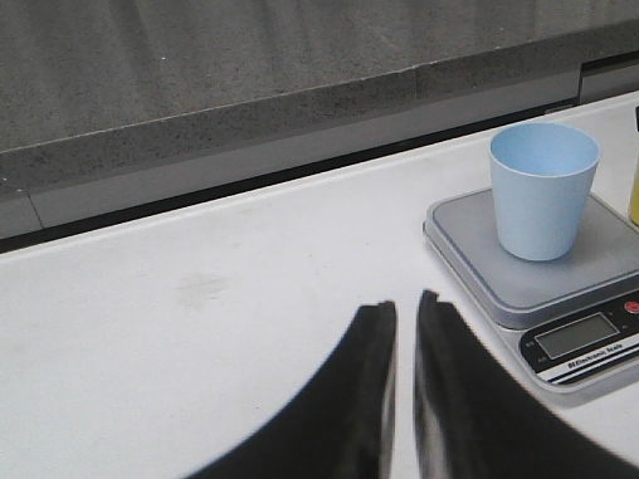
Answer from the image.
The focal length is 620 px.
Q: To reach the cup in this image, which way should the scale near <599, 311> go vertically?
A: Up
Q: Is the cup narrow enough to fit in a gripper that opens to 1 inch? (Y/N)
A: N
